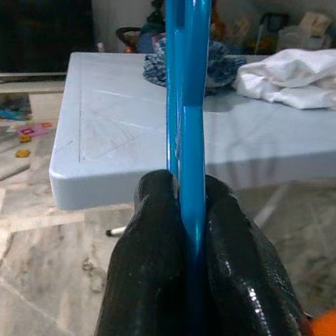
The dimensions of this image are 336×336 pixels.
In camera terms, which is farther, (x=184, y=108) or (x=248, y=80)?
(x=248, y=80)

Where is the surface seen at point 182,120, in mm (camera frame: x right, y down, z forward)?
(4, -14, 84)

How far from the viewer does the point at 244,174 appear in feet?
1.105

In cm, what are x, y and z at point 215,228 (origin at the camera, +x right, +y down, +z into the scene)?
(1.1, 1.4, 6.5)

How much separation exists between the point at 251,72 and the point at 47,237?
3.370 feet

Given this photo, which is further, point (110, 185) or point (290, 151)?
point (290, 151)

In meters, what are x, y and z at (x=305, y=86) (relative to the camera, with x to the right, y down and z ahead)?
(0.242, -0.144, 0.497)

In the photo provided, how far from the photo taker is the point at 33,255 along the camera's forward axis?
1.080 m

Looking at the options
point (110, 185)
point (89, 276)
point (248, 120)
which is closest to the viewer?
point (110, 185)

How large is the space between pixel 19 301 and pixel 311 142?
0.995 m

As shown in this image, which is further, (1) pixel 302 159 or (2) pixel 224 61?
(2) pixel 224 61

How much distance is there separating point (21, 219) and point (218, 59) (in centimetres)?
111.4

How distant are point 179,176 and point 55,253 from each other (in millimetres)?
1158

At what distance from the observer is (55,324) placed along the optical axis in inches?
33.91

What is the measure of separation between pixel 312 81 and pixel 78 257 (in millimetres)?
982

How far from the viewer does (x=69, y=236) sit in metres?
1.172

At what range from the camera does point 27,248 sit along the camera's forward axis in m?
1.109

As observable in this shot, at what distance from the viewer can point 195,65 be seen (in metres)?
0.077

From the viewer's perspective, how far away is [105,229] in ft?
4.013

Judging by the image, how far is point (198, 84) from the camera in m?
0.081

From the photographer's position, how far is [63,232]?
1.193 m

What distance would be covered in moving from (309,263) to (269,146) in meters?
0.999

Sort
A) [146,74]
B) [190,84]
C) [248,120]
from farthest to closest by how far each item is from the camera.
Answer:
[146,74]
[248,120]
[190,84]
